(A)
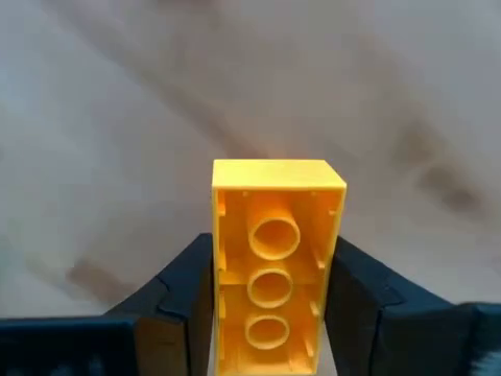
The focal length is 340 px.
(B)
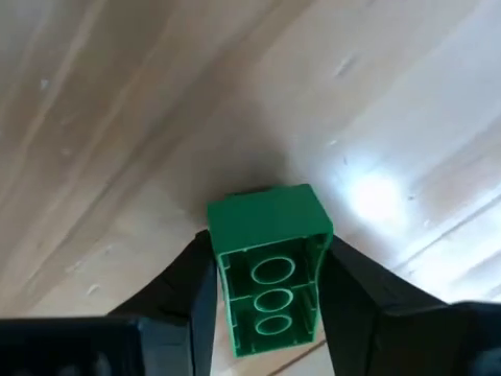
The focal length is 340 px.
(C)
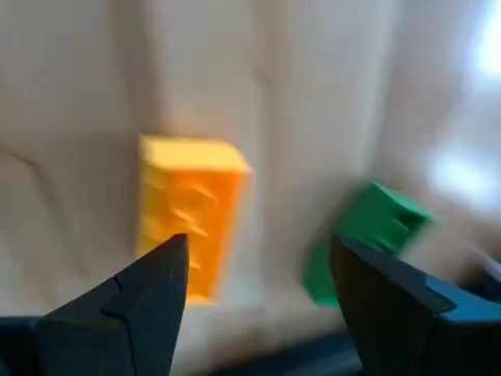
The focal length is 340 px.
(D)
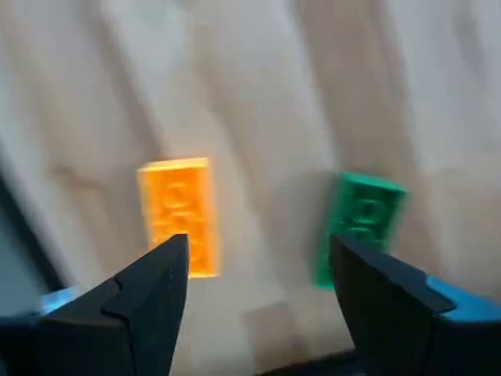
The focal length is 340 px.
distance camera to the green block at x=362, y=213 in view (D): 7.3in
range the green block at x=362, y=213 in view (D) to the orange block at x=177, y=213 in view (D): 3.9in
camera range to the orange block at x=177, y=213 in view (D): 7.2in
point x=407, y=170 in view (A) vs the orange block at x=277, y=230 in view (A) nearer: The orange block at x=277, y=230 in view (A)
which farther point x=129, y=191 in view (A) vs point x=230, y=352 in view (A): Point x=129, y=191 in view (A)
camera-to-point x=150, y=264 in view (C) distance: 3.1in
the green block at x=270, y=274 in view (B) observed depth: 4.0in
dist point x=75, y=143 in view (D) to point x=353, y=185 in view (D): 6.2in
